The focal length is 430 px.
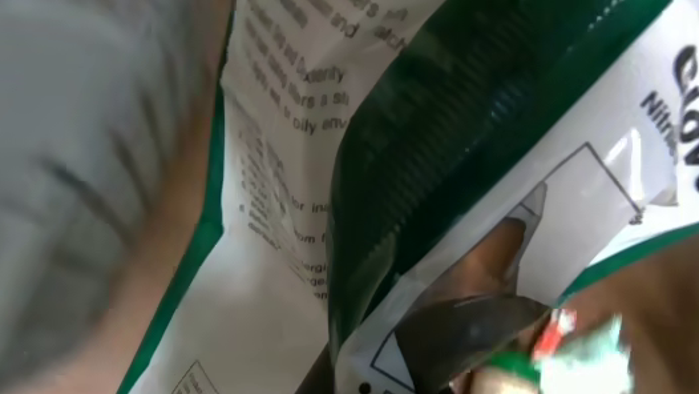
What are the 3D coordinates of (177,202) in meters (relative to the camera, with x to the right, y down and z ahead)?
(-0.182, 0.007, 0.464)

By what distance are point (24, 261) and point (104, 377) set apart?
0.413 ft

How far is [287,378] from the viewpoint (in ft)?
0.446

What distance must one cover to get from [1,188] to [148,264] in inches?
5.42

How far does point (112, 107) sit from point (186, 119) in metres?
0.074

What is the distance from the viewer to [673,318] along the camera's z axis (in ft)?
1.879

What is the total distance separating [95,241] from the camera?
0.404m

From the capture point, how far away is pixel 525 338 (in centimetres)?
51.1

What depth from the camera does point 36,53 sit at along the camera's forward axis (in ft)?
1.420

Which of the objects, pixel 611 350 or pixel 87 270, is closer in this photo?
pixel 87 270

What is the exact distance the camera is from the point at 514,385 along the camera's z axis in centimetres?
42.4

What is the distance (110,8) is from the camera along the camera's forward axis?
459 millimetres

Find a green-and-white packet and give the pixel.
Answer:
[497,127]

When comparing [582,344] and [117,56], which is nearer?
[117,56]

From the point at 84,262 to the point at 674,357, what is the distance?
71.6cm

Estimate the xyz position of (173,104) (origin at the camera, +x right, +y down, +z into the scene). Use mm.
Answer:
(-184, -96, 461)

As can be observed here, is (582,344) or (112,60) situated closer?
(112,60)

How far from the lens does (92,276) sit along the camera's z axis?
396 mm
